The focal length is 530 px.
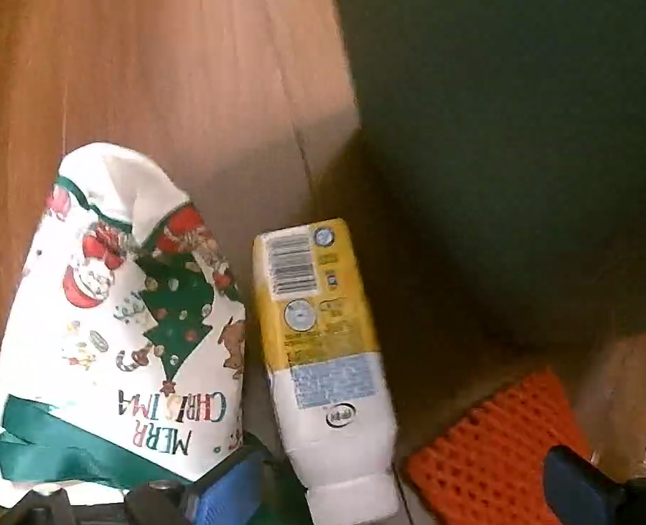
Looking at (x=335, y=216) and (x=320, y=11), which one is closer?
(x=335, y=216)

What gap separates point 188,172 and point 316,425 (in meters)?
0.165

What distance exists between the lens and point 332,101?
32.9 centimetres

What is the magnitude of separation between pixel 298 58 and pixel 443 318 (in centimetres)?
19.5

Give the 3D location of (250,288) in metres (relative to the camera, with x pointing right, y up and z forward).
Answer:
(-0.037, -0.013, 0.276)

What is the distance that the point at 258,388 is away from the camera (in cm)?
25.7

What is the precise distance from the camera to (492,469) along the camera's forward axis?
0.806 ft

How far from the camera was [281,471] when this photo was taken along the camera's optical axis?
0.776 feet

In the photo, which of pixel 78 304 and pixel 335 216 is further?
pixel 335 216

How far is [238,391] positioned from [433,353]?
111mm

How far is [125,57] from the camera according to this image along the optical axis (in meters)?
0.321

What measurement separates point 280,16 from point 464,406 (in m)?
0.286

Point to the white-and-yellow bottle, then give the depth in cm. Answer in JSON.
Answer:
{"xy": [325, 366], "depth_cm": 21.3}

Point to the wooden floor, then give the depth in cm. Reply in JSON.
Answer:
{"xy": [139, 37], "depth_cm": 32.9}

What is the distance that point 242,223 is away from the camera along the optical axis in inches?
11.37

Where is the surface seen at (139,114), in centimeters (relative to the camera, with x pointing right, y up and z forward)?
(-11.3, 9.1, 30.6)

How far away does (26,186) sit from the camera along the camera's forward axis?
279 millimetres

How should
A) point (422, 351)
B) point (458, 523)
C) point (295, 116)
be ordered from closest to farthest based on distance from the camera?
1. point (458, 523)
2. point (422, 351)
3. point (295, 116)

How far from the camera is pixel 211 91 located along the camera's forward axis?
1.048 ft
